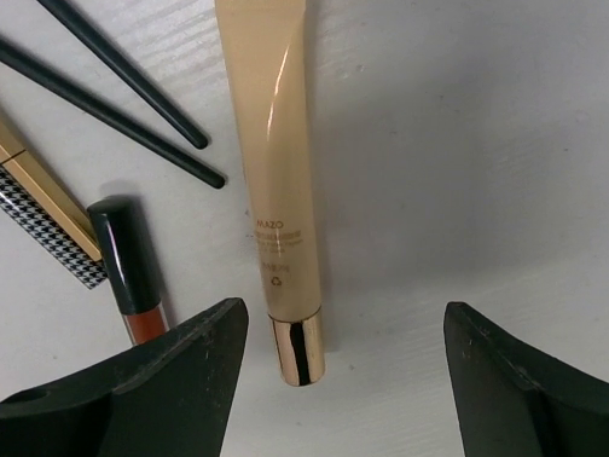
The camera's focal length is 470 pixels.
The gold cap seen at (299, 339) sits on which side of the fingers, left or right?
left
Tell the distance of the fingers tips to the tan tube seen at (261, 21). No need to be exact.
85 mm
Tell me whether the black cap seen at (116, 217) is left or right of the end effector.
left
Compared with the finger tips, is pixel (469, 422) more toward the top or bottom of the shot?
bottom
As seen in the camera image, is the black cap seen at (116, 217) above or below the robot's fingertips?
above
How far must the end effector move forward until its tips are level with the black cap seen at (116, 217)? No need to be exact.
19 mm
